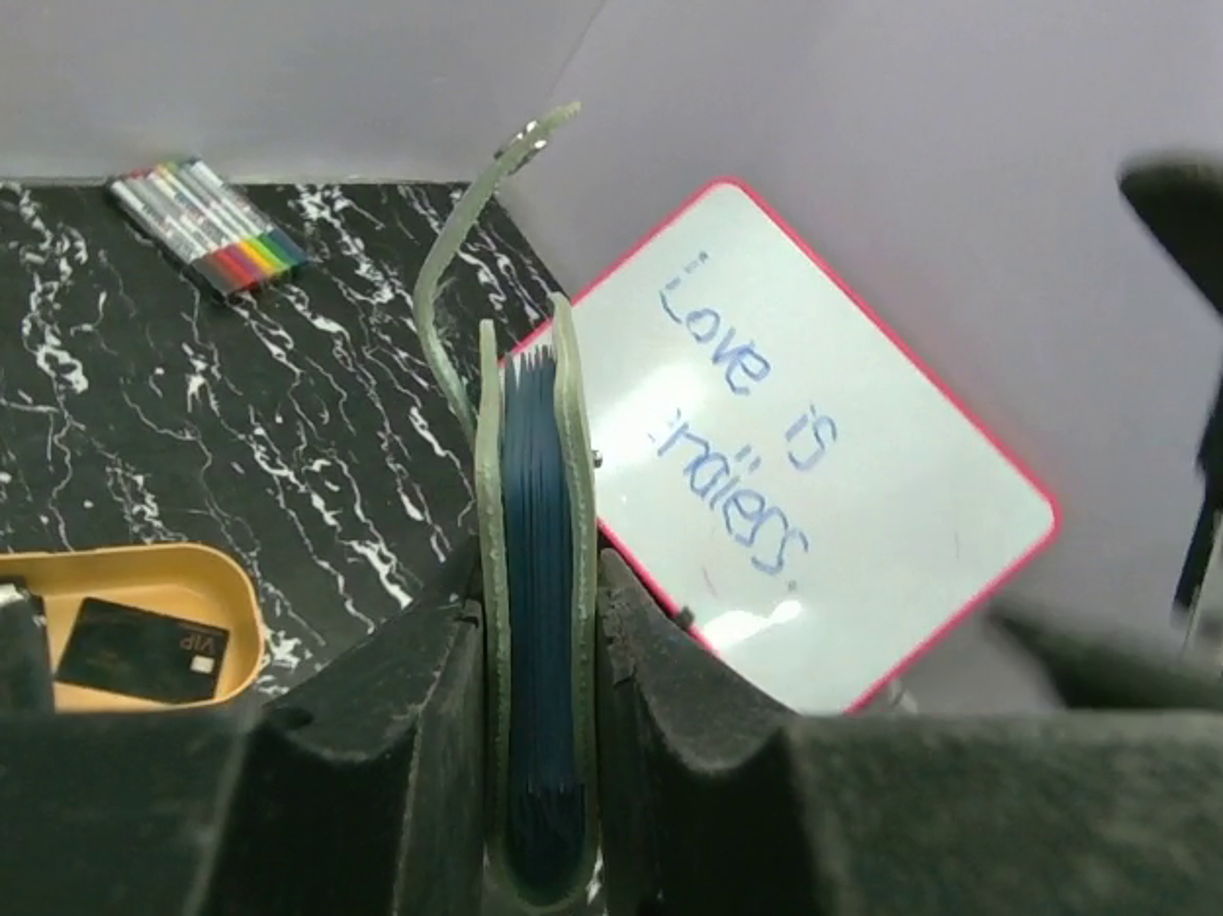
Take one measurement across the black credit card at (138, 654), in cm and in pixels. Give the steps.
Physical size ≈ 8.4 cm
Edges: (69, 638), (220, 673)
Apparent size = √((220 − 69)² + (673 − 638)²) = 155 px
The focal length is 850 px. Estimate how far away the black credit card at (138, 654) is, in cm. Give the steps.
Distance = focal length × physical size / apparent size = 850 × 8.4 / 155 = 46.1 cm
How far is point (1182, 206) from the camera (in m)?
0.161
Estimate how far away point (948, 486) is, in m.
0.703
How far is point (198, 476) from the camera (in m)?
0.583
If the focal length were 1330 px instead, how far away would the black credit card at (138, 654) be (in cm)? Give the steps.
Distance = focal length × physical size / apparent size = 1330 × 8.4 / 155 = 72.1 cm
